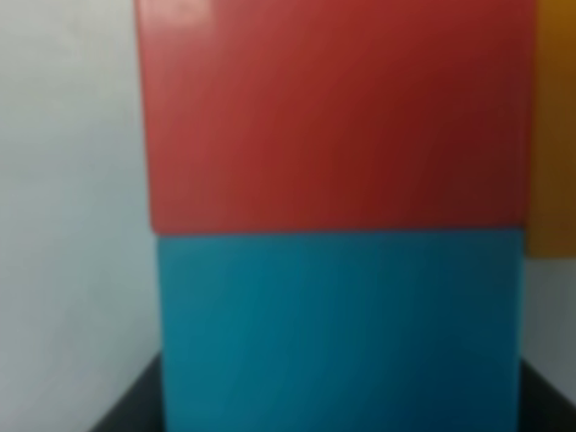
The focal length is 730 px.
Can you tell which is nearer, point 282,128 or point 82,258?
point 282,128

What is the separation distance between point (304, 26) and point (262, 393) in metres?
0.042

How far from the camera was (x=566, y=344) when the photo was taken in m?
0.109

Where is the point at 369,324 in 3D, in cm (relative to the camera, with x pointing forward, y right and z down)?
(8.4, 0.9, 1.2)

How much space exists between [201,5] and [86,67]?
0.107 ft

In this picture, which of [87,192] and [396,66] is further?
[87,192]

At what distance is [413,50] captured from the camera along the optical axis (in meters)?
0.077

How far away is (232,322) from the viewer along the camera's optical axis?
0.278 ft

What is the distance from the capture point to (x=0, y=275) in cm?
10.9

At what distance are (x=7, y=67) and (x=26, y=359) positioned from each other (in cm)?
4.3

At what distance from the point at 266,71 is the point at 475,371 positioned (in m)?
0.042

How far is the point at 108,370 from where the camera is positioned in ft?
0.370

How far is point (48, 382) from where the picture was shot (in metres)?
0.112

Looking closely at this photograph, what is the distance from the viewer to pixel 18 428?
11.3cm

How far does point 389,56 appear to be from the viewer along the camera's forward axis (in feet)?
0.253

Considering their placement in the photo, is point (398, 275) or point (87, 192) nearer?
point (398, 275)

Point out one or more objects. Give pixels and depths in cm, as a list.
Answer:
- red cube (333, 65): 7.7 cm

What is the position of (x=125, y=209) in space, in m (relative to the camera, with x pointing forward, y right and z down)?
(0.107, -0.024, -0.001)
